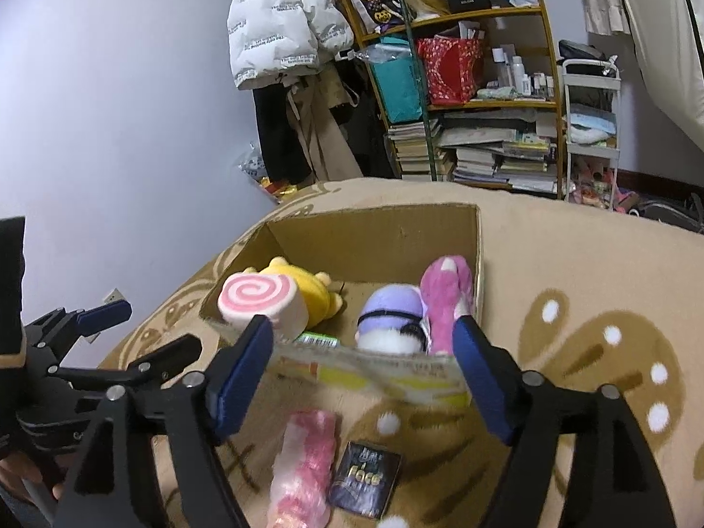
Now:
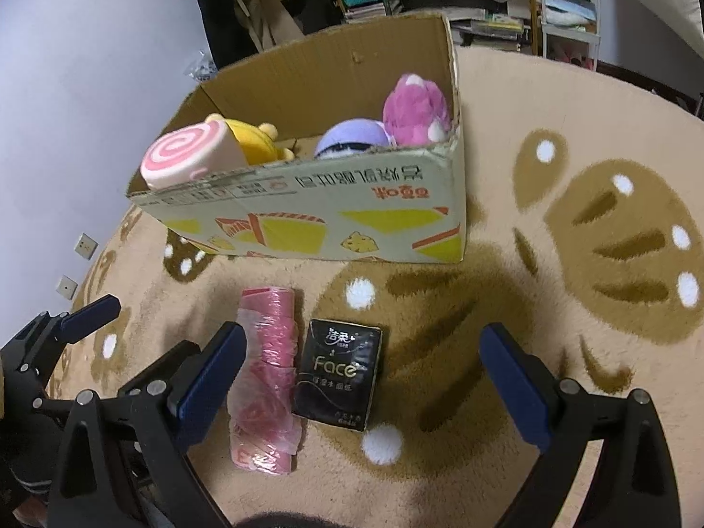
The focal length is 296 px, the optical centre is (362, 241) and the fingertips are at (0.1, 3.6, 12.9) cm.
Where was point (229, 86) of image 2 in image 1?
[291, 231]
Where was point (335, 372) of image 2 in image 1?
[364, 479]
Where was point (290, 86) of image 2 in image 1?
[345, 243]
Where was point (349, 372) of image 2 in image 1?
[374, 481]
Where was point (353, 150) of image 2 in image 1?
[395, 318]
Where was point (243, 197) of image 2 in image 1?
[312, 354]
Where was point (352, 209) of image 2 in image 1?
[392, 376]
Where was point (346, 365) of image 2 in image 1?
[372, 476]
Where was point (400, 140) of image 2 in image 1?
[432, 316]
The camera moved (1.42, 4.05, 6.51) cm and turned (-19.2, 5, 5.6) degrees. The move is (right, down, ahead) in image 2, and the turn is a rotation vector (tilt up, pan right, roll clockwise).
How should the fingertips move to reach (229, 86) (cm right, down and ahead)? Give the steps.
Match in image 1: (291, 231)
Lens distortion: too large to triangulate
Depth ≈ 23.8 cm
Right of the camera ≈ -13.0 cm
Down from the camera ≈ -15.1 cm
From the fingertips = (right, down, depth) − fingertips = (-13.0, -15.1, 23.8) − (0.1, 3.6, 12.9) = (-13.1, -18.7, 10.9) cm
Is that point where the fingertips would close? no
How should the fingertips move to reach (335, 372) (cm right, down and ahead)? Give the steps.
Match in image 1: (364, 479)
Lens distortion: too large to triangulate
Depth ≈ 15.9 cm
Right of the camera ≈ -1.6 cm
Down from the camera ≈ 7.6 cm
From the fingertips = (right, down, depth) − fingertips = (-1.6, 7.6, 15.9) − (0.1, 3.6, 12.9) = (-1.7, 4.0, 3.0) cm
Is that point where the fingertips would close? no
